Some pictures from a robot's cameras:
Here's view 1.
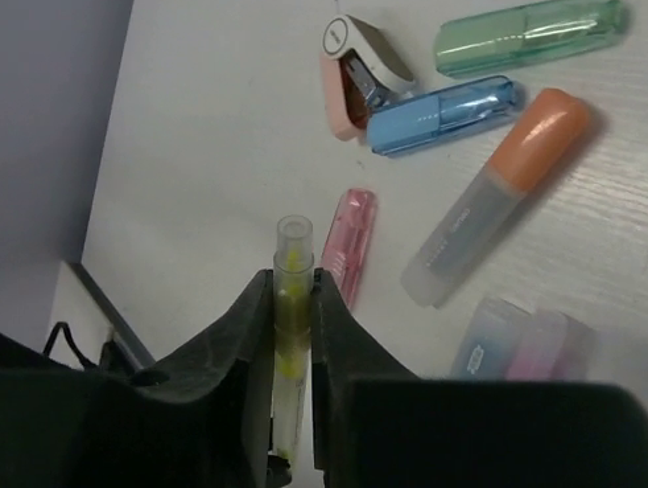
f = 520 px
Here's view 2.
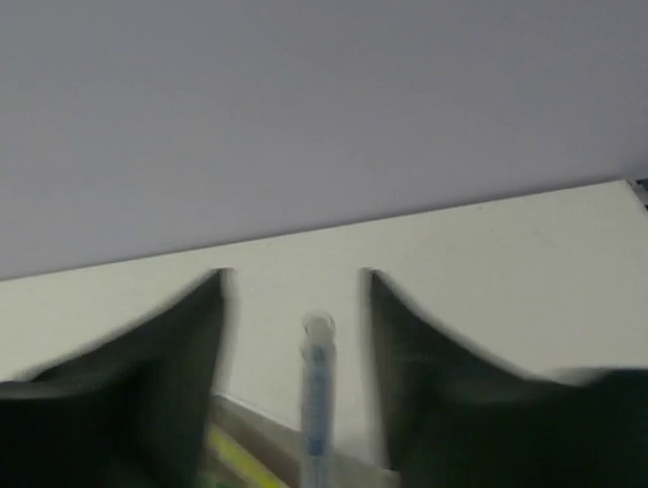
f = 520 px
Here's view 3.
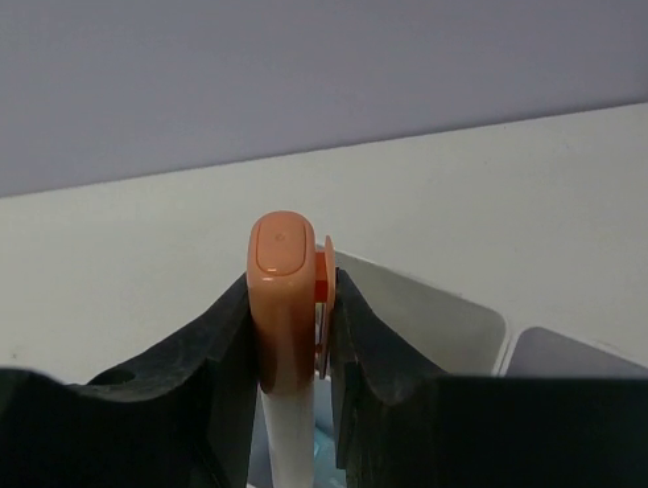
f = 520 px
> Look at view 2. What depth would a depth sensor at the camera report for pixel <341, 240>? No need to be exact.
16 inches
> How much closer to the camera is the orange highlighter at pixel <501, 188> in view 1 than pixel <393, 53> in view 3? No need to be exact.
5 inches
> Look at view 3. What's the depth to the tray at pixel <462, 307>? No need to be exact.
9 inches
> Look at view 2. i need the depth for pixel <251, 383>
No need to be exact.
14 inches
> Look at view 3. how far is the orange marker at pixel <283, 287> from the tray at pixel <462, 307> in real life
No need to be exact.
5 inches
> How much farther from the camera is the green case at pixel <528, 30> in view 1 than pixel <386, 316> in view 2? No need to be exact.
4 inches
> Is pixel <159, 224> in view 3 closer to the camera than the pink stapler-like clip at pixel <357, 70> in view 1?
no
